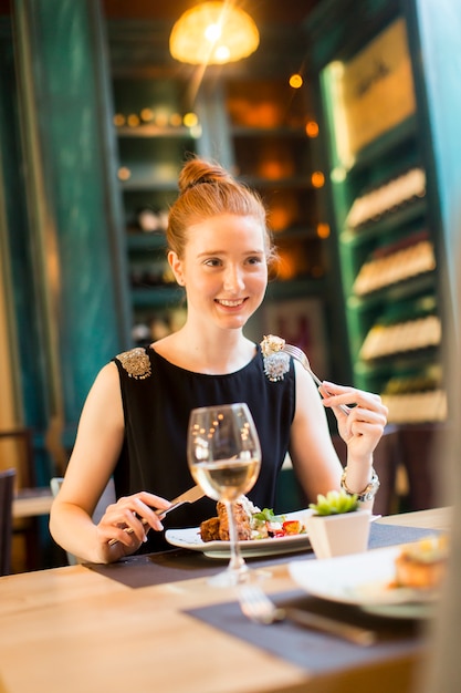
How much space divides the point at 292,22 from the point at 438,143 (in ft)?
7.24

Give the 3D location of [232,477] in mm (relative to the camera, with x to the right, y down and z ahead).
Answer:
(3, 167, 1105)

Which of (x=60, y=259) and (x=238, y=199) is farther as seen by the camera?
(x=60, y=259)

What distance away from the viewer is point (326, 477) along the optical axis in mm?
1973

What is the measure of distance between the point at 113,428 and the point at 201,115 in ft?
15.6

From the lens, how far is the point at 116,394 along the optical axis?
6.30ft

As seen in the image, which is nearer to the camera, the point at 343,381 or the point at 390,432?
the point at 390,432

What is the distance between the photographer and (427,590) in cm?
83

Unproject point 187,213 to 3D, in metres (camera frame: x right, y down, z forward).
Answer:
(-0.10, -0.31, 2.00)

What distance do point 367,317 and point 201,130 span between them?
180 cm

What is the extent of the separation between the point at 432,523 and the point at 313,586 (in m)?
0.60

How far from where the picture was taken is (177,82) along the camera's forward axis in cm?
630

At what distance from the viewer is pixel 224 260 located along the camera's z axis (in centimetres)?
188

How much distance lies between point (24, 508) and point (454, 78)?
3.28 metres

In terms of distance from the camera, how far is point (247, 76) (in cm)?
630

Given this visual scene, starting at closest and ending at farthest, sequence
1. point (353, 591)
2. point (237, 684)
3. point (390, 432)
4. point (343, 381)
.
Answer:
point (237, 684) → point (353, 591) → point (390, 432) → point (343, 381)

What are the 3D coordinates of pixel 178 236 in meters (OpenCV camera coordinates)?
(-0.12, -0.26, 2.03)

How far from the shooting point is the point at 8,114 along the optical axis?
6219 mm

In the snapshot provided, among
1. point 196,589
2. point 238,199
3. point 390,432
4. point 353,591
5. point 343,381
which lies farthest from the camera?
point 343,381

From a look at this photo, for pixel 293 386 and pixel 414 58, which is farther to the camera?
pixel 414 58

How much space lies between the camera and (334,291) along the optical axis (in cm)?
618

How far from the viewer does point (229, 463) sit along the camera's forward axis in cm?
110

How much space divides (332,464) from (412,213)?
3570 millimetres
